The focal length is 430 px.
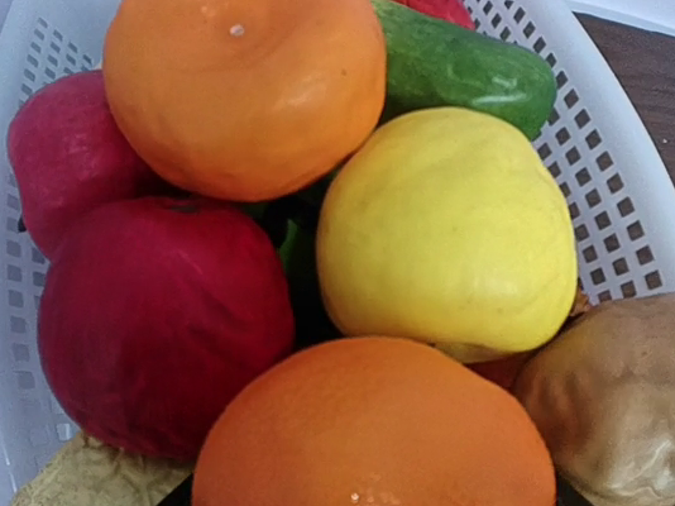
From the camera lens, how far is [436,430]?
6.0 cm

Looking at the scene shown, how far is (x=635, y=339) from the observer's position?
0.283 ft

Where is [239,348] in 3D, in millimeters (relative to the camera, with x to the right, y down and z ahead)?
(-22, 21, 93)

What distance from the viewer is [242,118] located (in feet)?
0.297

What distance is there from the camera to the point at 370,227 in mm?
94

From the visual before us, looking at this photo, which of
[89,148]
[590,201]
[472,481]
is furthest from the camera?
[590,201]

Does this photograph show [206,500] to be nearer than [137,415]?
Yes

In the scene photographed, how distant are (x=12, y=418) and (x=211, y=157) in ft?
0.388

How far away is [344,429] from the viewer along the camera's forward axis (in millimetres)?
60

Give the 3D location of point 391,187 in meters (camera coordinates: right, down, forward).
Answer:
(0.012, -0.015, 0.095)

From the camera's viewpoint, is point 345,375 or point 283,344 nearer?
point 345,375

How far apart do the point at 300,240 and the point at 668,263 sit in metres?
0.133

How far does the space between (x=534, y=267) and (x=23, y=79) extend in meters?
0.230

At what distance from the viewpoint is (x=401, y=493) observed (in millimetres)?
53

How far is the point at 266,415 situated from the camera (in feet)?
0.215

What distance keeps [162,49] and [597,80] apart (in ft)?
0.519

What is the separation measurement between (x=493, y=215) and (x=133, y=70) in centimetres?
9.2

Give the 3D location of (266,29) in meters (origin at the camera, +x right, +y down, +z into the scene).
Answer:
(-0.017, -0.052, 0.090)

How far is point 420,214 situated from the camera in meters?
0.090

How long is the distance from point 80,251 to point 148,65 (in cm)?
4.7

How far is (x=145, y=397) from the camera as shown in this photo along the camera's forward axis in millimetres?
85

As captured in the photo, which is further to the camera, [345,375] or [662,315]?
[662,315]

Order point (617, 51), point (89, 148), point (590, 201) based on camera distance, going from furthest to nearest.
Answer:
point (617, 51) > point (590, 201) > point (89, 148)
